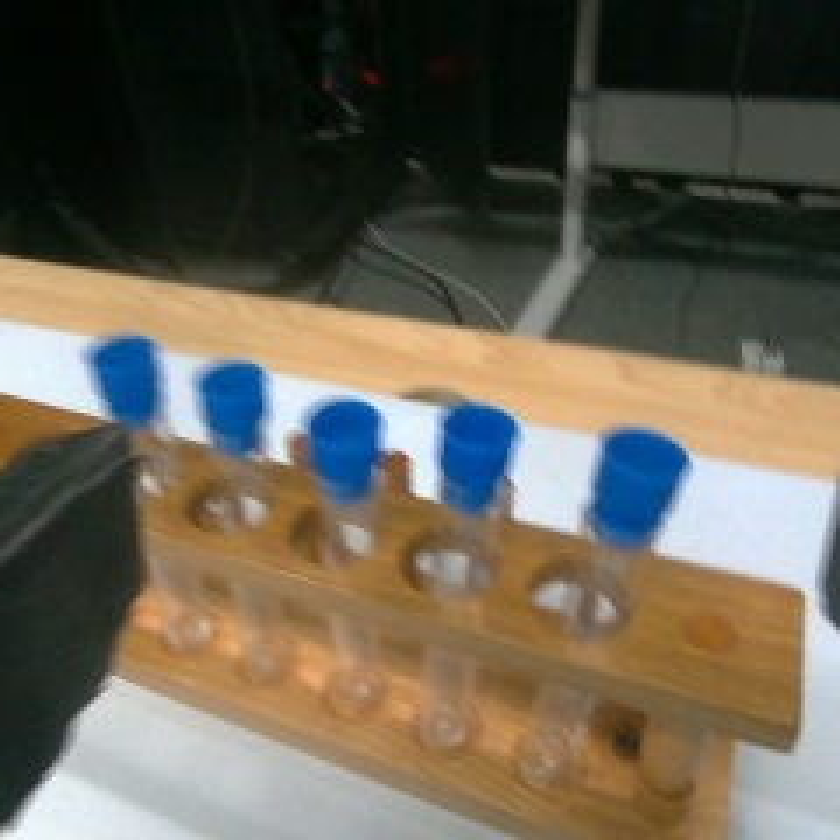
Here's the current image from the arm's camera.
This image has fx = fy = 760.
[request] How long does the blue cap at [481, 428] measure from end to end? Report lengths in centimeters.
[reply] 2.3 centimeters
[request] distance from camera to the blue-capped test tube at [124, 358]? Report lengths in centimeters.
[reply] 18.0 centimeters
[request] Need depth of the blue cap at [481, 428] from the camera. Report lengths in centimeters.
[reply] 15.7 centimeters
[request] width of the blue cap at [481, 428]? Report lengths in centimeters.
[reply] 1.3 centimeters
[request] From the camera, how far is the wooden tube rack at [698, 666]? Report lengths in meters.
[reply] 0.151 meters
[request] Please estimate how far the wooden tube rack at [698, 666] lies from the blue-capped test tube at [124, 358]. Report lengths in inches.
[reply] 5.6 inches
